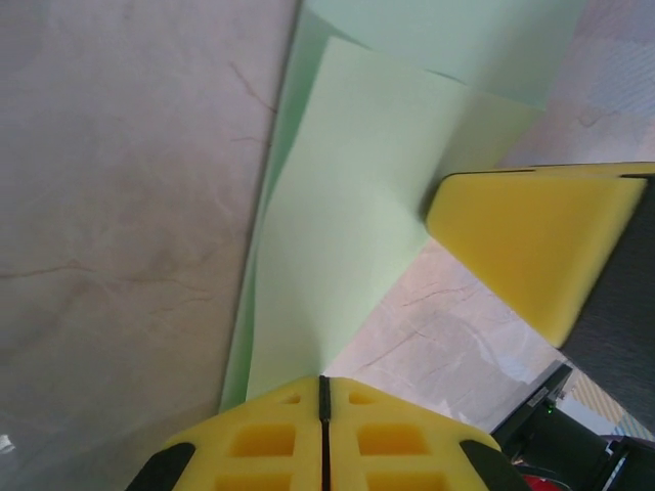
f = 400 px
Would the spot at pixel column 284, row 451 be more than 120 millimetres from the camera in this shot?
no

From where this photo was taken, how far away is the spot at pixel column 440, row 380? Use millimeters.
Its depth is about 174 millimetres.

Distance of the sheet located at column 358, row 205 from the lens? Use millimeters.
Roughly 83 millimetres from the viewpoint.

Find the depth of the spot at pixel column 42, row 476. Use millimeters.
Depth: 61 millimetres.

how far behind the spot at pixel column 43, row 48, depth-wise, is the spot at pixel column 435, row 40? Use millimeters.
38 millimetres more distance.

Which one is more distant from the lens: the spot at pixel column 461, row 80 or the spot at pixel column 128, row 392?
The farther one is the spot at pixel column 461, row 80.

